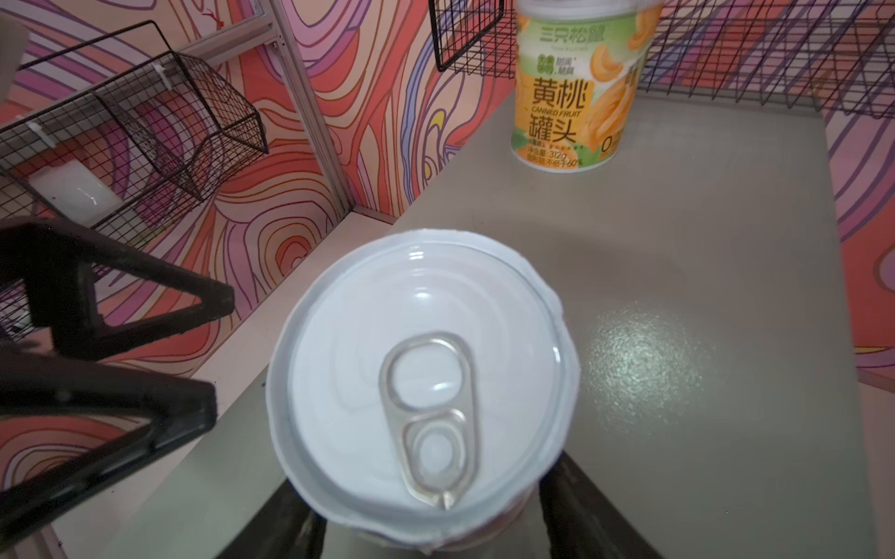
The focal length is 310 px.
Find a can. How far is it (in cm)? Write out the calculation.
Location: (483, 387)
Endpoints: (284, 327), (564, 443)
Apparent size = sqrt((564 - 284)**2 + (443 - 327)**2) = 303 px
Real size ~ 7.3 cm
Distance = focal length * real size / apparent size = 310 * 7.3 / 303 = 7.5 cm
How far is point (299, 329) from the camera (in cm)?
8.8
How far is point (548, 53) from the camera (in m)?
0.17
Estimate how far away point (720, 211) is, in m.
0.17
